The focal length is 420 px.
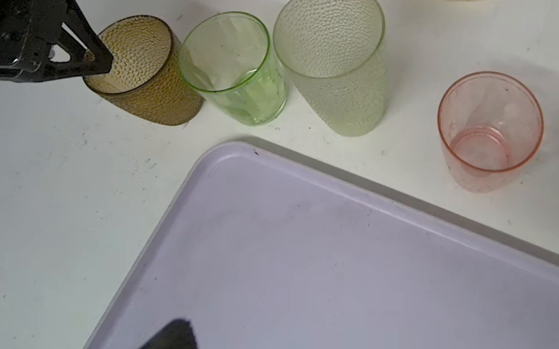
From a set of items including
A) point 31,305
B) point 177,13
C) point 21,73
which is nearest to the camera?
point 21,73

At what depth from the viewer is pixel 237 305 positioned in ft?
1.182

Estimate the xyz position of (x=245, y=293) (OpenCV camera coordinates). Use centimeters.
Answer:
(-2.1, 8.3, 36.1)

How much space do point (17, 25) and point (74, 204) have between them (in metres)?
0.182

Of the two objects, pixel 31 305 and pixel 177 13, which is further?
pixel 177 13

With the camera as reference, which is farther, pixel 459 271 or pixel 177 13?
pixel 177 13

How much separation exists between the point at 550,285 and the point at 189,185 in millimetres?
304

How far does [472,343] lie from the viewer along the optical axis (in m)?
0.293

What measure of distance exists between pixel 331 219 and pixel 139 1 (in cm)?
33.2

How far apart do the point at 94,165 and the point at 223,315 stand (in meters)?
0.187

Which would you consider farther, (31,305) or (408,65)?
(31,305)

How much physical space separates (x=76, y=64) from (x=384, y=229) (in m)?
0.257

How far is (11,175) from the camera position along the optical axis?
1.553 ft

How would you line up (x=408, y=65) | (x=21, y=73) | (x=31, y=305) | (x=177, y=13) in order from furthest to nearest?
1. (x=177, y=13)
2. (x=31, y=305)
3. (x=408, y=65)
4. (x=21, y=73)

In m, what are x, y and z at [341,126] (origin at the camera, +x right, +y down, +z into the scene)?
(0.053, -0.038, 0.355)

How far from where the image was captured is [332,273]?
0.343 meters

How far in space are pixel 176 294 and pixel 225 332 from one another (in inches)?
1.98

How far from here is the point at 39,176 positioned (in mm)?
463

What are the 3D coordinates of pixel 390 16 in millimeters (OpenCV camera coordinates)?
(113, -152, 405)

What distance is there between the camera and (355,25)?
30.7 centimetres

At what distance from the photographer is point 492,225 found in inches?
12.32

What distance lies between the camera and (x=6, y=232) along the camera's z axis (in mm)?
452

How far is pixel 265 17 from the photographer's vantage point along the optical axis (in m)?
0.454
